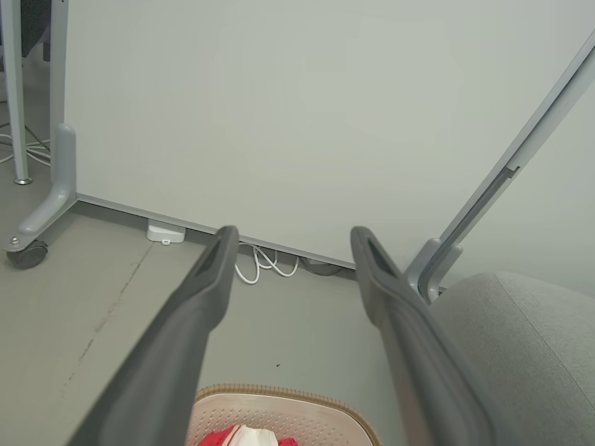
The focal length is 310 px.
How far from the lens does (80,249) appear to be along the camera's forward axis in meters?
0.688

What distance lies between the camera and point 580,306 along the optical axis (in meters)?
0.535

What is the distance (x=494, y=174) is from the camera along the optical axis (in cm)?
73.8

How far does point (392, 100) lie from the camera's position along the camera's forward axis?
0.625 m

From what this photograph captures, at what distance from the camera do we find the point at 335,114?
0.637 m

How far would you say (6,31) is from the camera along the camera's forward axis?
1.984ft

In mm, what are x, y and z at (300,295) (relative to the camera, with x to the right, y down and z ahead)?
(10, 194, 825)

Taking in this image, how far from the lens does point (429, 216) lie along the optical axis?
803 millimetres

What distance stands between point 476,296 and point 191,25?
2.420ft

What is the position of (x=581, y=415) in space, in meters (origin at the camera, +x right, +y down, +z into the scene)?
(0.363, 0.248, 0.364)

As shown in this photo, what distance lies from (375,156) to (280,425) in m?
0.560

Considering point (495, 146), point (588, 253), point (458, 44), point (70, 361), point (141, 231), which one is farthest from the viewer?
point (588, 253)

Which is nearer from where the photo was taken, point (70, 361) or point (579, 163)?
point (70, 361)

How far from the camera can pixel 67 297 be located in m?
0.593

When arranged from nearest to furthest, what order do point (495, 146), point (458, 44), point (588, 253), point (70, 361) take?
point (70, 361)
point (458, 44)
point (495, 146)
point (588, 253)

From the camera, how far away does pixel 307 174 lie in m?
0.716

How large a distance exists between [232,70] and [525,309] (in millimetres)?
689

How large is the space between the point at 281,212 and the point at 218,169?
7.34 inches

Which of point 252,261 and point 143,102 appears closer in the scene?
point 143,102

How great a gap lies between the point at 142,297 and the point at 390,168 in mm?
626

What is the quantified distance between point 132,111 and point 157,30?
0.168 metres

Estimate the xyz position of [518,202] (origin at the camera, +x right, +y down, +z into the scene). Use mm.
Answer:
(594, -54, 788)

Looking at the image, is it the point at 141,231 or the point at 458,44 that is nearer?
the point at 458,44
